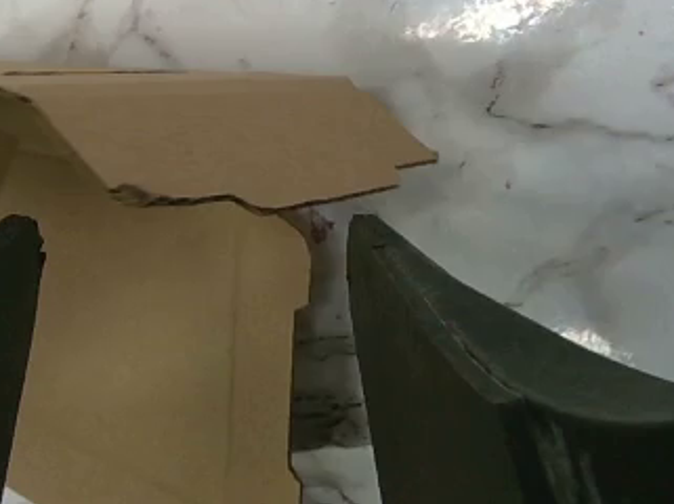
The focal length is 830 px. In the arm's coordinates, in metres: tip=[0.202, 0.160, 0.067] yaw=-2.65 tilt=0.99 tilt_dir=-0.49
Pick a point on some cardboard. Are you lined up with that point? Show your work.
Cardboard: at (150, 177)
Where the gripper would land, going straight down: (348, 195)
Offset right in the picture ≈ 0.019 m (as if seen from straight overhead; perspective puts the point's pixel left of the landing spot)
Offset up in the picture ≈ 0.017 m
Picture right, in the arm's axes = (cos(yaw), sin(yaw)) = (cos(-2.65), sin(-2.65)) = (-0.882, -0.472)
Picture up, in the arm's axes = (-sin(yaw), cos(yaw)) = (0.472, -0.882)
Move = offset right × picture right + offset up × picture up = 0.019 × (-0.882, -0.472) + 0.017 × (0.472, -0.882) = (-0.009, -0.024) m
Goal = tip + move = (0.202, 0.160) + (-0.009, -0.024) = (0.193, 0.136) m
Distance to move = √((-0.009)² + (-0.024)²) = 0.026 m
Lined up (within 0.02 m)? 0.026 ≥ 0.02, so no
